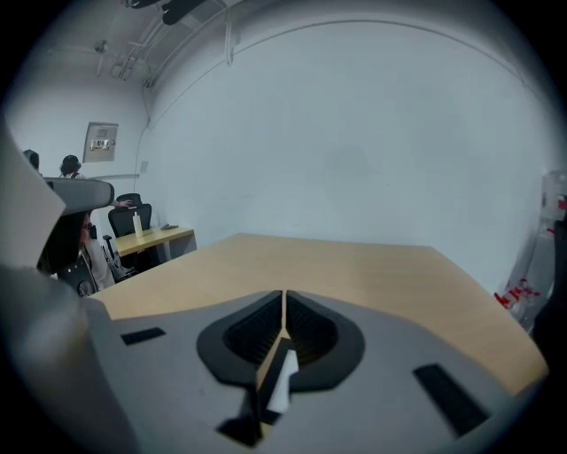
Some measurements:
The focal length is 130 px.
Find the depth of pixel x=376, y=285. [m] roughly 0.243 m
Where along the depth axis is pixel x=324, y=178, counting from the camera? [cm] roughly 49.5 cm
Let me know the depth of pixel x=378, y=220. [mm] roughly 445 mm
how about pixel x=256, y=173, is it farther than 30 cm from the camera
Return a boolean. true
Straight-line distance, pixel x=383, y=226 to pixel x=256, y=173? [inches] roughly 23.2 in
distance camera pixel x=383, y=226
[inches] roughly 17.4 in
